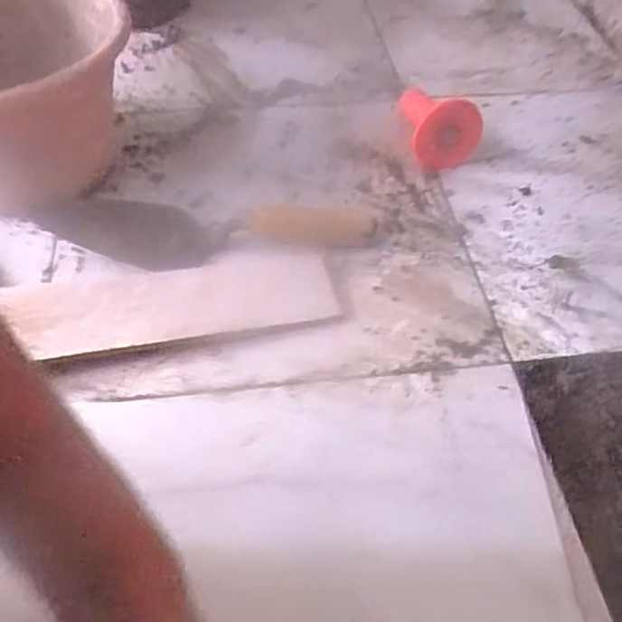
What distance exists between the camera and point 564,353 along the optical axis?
1.892 ft

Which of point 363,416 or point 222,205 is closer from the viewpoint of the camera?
point 363,416

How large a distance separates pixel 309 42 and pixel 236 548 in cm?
72.3

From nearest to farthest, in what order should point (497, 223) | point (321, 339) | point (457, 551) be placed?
point (457, 551), point (321, 339), point (497, 223)

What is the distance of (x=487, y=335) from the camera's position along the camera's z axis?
1.900ft

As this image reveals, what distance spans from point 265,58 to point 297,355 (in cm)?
51.2

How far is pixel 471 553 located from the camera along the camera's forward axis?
43.7cm

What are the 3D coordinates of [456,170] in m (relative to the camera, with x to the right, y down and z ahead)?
(0.162, -0.157, 0.723)

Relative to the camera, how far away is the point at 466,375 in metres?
0.55

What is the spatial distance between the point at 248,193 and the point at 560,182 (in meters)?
0.35

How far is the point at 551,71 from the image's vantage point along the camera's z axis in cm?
88.2

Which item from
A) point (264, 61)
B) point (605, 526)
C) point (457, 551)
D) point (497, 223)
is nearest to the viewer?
point (457, 551)

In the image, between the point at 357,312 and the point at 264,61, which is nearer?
the point at 357,312

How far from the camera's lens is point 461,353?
22.30 inches

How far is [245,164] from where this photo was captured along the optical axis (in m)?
0.73

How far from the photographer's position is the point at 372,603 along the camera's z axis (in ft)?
1.40

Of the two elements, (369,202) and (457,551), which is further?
(369,202)

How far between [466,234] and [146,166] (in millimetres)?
359

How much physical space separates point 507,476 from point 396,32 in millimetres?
693

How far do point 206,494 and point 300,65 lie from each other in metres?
0.64

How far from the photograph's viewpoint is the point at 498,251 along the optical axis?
25.57 inches

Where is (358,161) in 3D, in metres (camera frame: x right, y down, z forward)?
(0.053, -0.168, 0.728)

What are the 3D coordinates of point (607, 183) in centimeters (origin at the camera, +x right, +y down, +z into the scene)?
(33.3, -14.4, 72.8)
